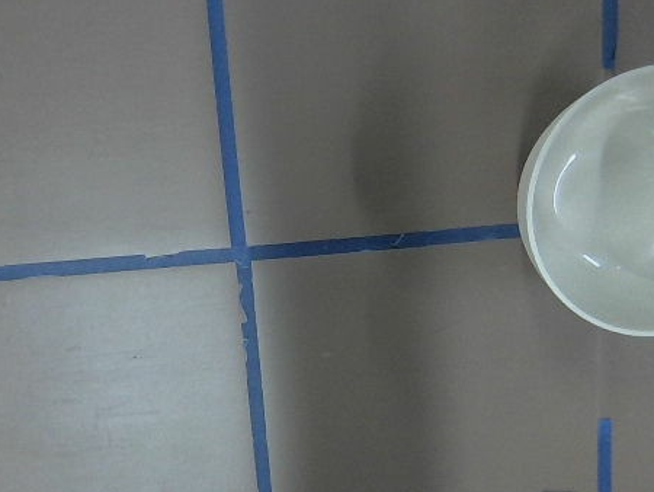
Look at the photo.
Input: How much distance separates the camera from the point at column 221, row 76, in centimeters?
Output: 42.2
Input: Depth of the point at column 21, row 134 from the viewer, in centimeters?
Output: 41.6
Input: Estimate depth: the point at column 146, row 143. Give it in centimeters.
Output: 42.4
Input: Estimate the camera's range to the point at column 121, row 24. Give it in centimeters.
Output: 41.2
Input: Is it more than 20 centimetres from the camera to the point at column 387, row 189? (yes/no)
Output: yes
